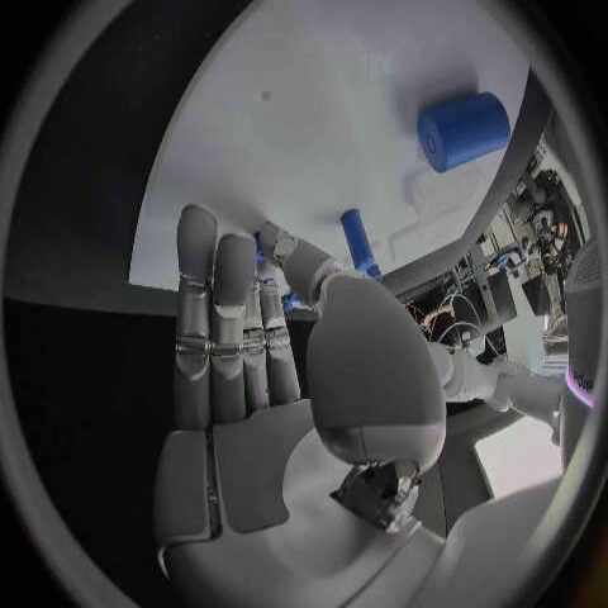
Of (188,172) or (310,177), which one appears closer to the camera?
(188,172)

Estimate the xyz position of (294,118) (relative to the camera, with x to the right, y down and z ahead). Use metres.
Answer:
(-0.003, -0.072, 0.065)

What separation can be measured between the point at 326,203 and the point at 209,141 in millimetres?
90

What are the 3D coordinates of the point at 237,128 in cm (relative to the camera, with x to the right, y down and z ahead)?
(-3.0, -6.5, 6.1)

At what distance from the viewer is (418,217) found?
16.8cm

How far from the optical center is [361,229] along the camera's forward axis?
0.396 ft

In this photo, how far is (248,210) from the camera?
0.11 meters

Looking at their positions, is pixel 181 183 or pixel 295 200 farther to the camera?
pixel 295 200

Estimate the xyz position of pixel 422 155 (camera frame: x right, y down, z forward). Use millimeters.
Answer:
(94, -91, 93)

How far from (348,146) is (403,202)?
94 millimetres

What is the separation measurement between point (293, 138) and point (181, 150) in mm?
57

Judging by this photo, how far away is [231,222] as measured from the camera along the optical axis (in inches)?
4.47

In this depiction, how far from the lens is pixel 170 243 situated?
0.361 ft

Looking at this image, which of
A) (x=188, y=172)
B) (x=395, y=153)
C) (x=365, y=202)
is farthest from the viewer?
(x=365, y=202)

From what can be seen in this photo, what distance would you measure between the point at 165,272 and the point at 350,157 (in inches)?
7.21

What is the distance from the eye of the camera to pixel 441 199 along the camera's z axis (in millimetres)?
141

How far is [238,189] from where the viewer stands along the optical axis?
9.2 centimetres

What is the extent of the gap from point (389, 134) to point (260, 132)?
0.262ft

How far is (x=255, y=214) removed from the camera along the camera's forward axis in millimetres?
115

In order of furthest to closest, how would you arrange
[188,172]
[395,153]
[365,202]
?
[365,202]
[395,153]
[188,172]

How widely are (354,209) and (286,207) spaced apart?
0.05 meters

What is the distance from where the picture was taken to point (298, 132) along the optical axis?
0.237ft
